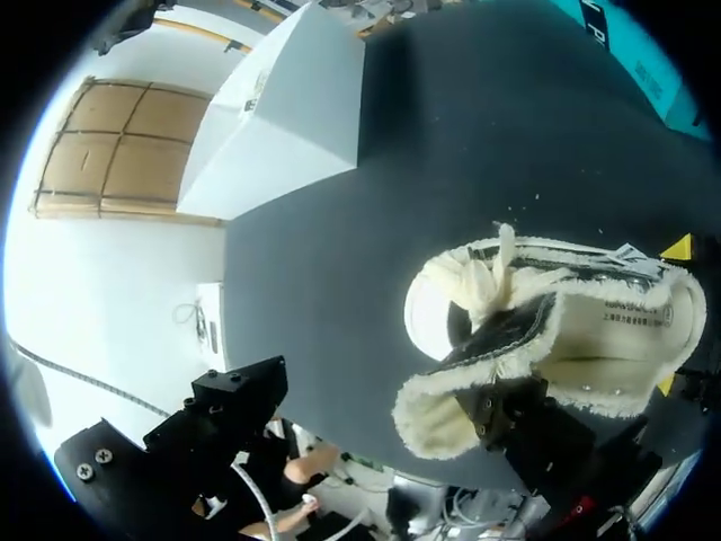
The distance between the lens and the spot at pixel (362,389) is 9.8 inches.
Seen from the camera, the spot at pixel (461,227) lies at a depth of 7.5 inches.
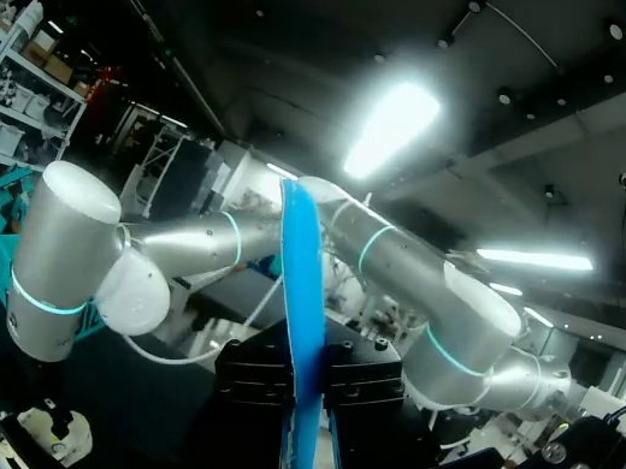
The distance between the lens and the spot at pixel (387,142) is 105.6 inches.
Seen from the camera, the spot at pixel (460,193) lies at a depth of 143.7 inches.
